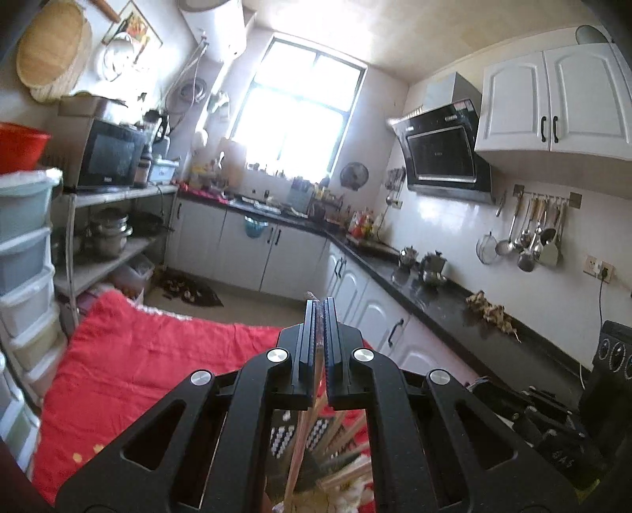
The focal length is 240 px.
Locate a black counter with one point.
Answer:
[442,304]

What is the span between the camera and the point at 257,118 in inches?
86.14

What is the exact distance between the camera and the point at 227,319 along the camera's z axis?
5.258 feet

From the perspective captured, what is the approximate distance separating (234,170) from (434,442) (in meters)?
2.394

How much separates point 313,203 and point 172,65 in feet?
6.048

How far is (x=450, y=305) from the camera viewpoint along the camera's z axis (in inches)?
35.82

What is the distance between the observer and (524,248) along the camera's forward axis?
85.2 cm

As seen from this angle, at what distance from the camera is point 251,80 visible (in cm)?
198.7

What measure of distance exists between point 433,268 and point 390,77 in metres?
2.347

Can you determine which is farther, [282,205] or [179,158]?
[282,205]

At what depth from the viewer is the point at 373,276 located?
1132 millimetres

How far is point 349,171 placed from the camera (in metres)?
2.396

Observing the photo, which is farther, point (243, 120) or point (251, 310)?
point (243, 120)

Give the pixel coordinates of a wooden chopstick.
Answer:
[299,446]

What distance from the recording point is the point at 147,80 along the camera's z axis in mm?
1013

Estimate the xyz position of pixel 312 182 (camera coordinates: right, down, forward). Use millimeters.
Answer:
(-30, -690, 2382)

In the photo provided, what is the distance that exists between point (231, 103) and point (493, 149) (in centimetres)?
225.6

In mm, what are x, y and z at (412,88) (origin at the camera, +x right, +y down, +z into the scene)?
(1136, -1901, 2214)

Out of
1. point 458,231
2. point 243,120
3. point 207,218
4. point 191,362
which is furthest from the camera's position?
point 243,120
